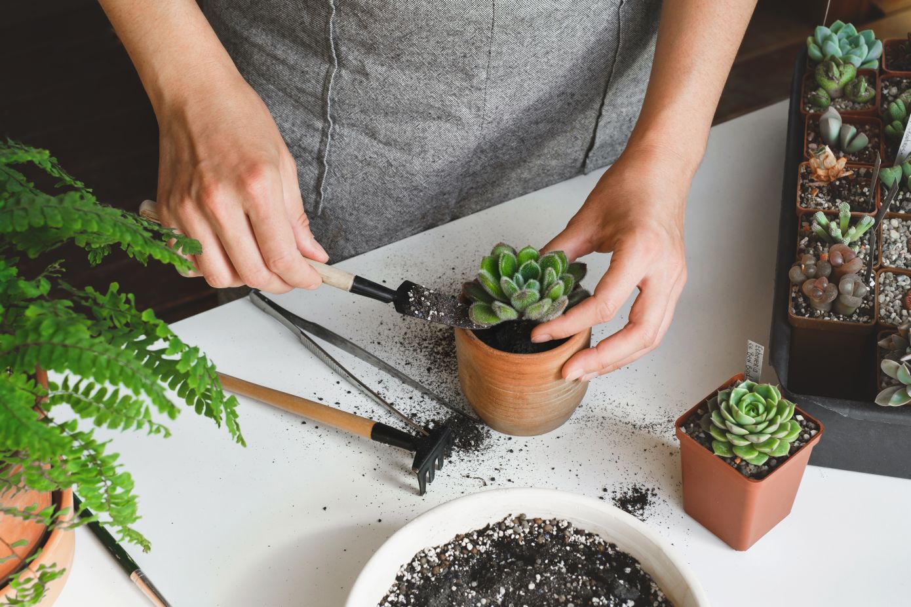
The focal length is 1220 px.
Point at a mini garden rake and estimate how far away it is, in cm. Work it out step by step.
Location: (359, 426)
Endpoints: (219, 377), (446, 457)
Apparent size = √((446 − 219)² + (457 − 377)²) = 241 px
True size ≈ 15.0 cm
Distance from the camera = focal length × true size / apparent size = 1220 × 15.0 / 241 = 75.9 cm
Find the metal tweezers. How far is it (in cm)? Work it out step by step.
Location: (352, 350)
Endpoints: (249, 296), (480, 422)
Apparent size = √((480 − 249)² + (422 − 296)²) = 263 px
True size ≈ 17.7 cm
Distance from the camera = focal length × true size / apparent size = 1220 × 17.7 / 263 = 82.1 cm
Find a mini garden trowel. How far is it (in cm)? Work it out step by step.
Location: (374, 291)
Endpoints: (139, 208), (481, 326)
Apparent size = √((481 − 139)² + (326 − 208)²) = 362 px
True size ≈ 22.6 cm
Distance from the camera = focal length × true size / apparent size = 1220 × 22.6 / 362 = 76.2 cm
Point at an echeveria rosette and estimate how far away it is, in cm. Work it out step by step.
Location: (523, 286)
Endpoints: (463, 294), (584, 275)
Apparent size = √((584 − 463)² + (294 − 275)²) = 122 px
True size ≈ 7.3 cm
Distance from the camera = focal length × true size / apparent size = 1220 × 7.3 / 122 = 73.0 cm
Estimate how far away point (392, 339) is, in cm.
84.0
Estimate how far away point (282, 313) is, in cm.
84.0
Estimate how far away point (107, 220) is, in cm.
59.0
